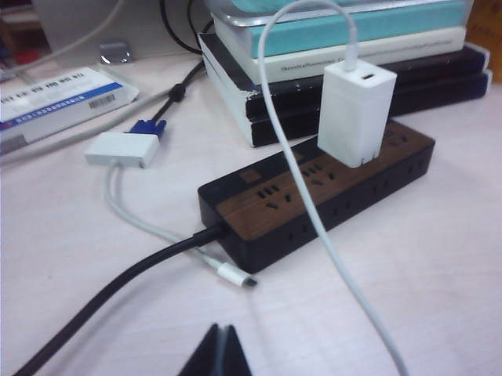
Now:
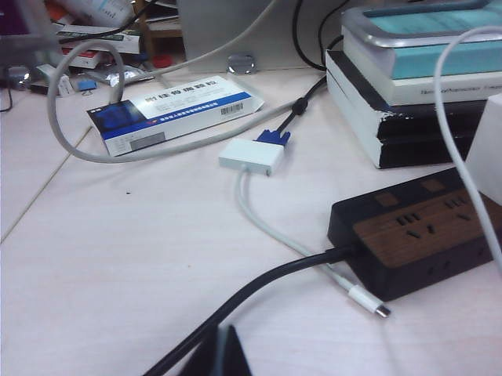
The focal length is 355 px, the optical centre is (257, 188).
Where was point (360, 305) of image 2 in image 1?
[228, 281]
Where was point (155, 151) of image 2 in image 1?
[14, 156]
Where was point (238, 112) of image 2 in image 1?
[111, 104]
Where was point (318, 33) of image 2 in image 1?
[188, 16]
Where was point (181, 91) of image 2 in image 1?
[43, 87]
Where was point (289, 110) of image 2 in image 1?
[167, 98]
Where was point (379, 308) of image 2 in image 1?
[245, 281]
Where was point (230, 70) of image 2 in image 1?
[104, 60]
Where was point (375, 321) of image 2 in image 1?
[243, 294]
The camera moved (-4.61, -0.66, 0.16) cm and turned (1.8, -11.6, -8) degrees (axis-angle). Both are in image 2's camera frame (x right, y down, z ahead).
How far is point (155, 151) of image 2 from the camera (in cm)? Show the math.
In image 1: (14, 156)
Lens distortion: small
Corrected for the turn = (14, 156) rotated by (-1.8, 11.6, 8) degrees = (113, 145)
Disparity in x = 113 − 155 = -42 px
Pixels from centre = 113 − 257 = -144 px
Depth = (focal length × move right − pixels from centre × move ahead) / disparity = (355 × (-4.61) − (-144) × 0.16) / (-42) = (-1636.55 − (-23.04)) / (-42) = -1613.51 / (-42) = 38.4 cm
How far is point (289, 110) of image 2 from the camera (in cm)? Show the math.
In image 1: (167, 98)
Lens distortion: small
Corrected for the turn = (167, 98) rotated by (-1.8, 11.6, 8) degrees = (253, 106)
Disparity in x = 253 − 289 = -36 px
Pixels from centre = 253 − 257 = -4 px
Depth = (focal length × move right − pixels from centre × move ahead) / disparity = (355 × (-4.61) − (-4) × 0.16) / (-36) = (-1636.55 − (-0.64)) / (-36) = -1635.91 / (-36) = 45.4 cm
